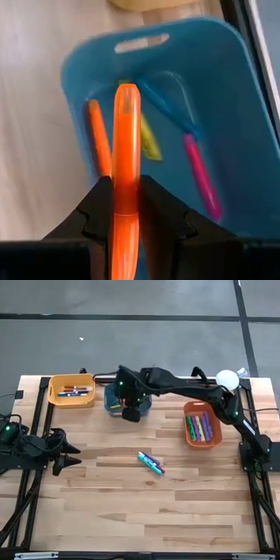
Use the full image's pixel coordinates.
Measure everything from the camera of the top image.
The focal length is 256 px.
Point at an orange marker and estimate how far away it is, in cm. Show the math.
Location: (126, 142)
Endpoints: (112, 183), (140, 183)
Span in pixels = 140 - 112 = 28 px
Real span ~ 1.0 cm
Depth = focal length * real span / span in pixels = 256 * 1.0 / 28 = 9.1 cm
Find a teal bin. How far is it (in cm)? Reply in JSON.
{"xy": [255, 158], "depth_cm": 21.3}
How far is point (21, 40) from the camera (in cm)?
25.6
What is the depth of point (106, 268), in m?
0.067
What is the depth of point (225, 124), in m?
0.237
